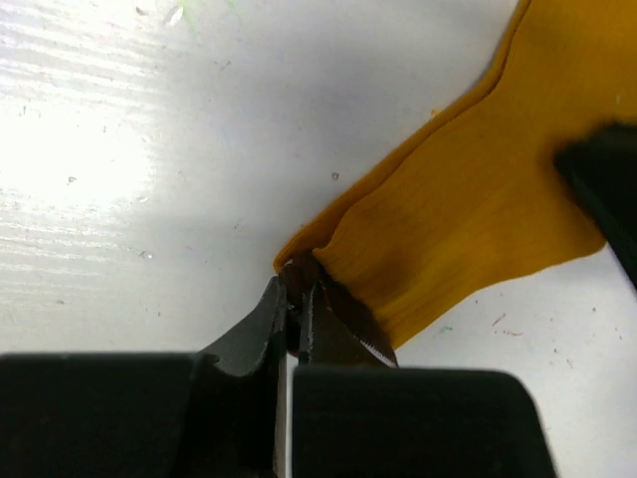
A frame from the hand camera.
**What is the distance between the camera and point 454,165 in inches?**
5.7

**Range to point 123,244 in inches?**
5.4

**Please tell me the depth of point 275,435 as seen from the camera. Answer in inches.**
2.8

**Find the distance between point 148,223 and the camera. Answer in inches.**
5.4

